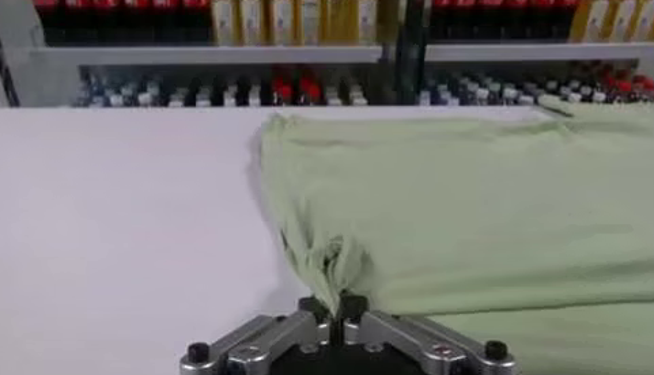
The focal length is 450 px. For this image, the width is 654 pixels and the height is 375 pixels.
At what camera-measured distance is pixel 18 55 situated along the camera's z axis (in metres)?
1.056

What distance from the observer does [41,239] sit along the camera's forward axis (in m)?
0.290

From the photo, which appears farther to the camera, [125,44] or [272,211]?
[125,44]

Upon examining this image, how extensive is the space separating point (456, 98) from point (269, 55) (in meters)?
0.538

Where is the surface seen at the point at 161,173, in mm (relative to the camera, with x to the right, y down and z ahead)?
(-140, -12, 371)

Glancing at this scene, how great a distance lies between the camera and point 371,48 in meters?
1.173

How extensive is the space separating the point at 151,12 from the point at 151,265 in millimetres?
1009

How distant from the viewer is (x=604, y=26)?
1246 millimetres

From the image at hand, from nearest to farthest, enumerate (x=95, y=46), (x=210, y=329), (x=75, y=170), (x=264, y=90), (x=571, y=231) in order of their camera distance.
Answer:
1. (x=210, y=329)
2. (x=571, y=231)
3. (x=75, y=170)
4. (x=95, y=46)
5. (x=264, y=90)

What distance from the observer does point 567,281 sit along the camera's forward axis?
10.81 inches

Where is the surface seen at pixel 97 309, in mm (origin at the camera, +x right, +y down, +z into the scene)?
(-129, 68, 243)

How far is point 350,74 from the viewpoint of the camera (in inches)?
55.45

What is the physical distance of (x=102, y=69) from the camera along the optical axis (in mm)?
1391

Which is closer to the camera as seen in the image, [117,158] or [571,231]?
[571,231]

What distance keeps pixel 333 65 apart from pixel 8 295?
125.7 cm

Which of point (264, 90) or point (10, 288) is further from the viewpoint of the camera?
point (264, 90)

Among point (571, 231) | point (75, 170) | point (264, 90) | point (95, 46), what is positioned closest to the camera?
point (571, 231)

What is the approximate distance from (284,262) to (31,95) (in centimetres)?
114.4

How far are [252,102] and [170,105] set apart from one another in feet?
0.720

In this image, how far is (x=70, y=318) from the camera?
23.6cm

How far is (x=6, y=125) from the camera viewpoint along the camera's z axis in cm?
43.4

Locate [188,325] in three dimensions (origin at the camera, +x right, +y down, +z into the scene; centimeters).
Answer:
(-7.5, 7.5, 23.7)

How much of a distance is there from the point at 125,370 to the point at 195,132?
27.0 cm
